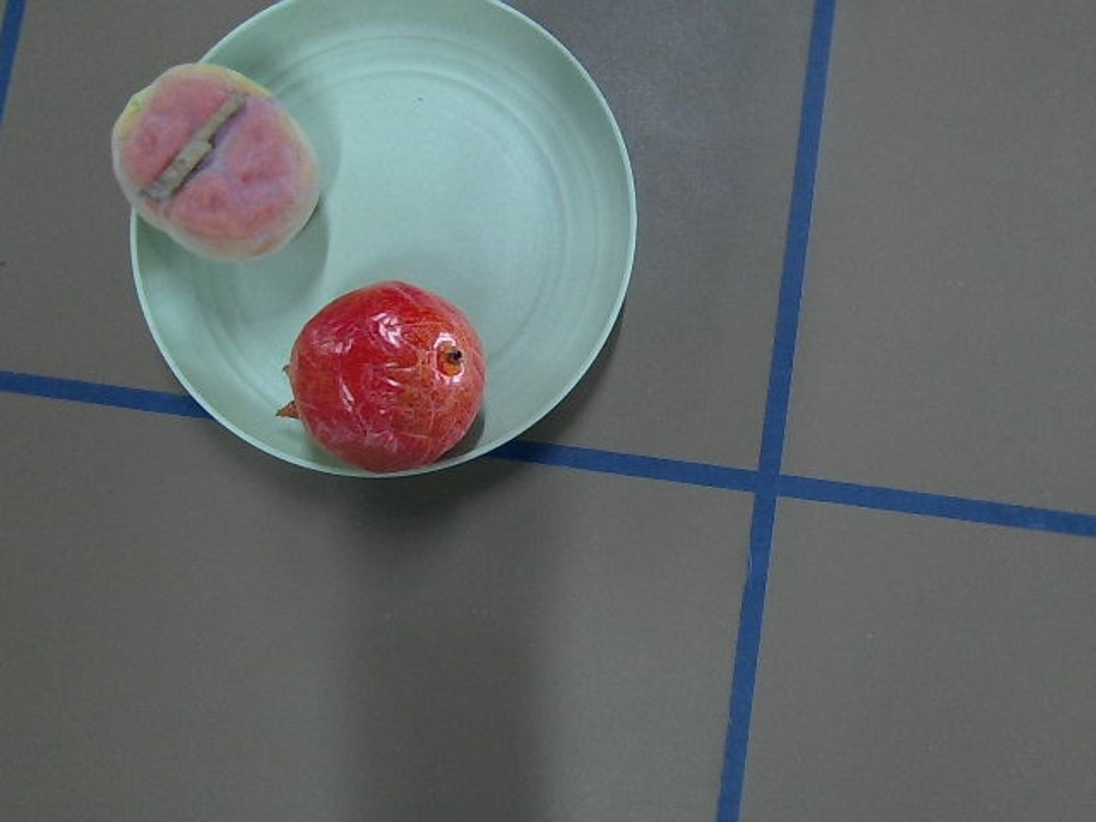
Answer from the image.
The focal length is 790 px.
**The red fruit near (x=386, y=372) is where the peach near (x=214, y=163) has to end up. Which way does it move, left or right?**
Right.

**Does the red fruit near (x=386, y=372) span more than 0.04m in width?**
Yes.

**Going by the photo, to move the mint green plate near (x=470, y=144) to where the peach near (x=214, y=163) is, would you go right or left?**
Left.

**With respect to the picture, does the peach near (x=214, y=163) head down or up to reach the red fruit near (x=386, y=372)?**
Down.

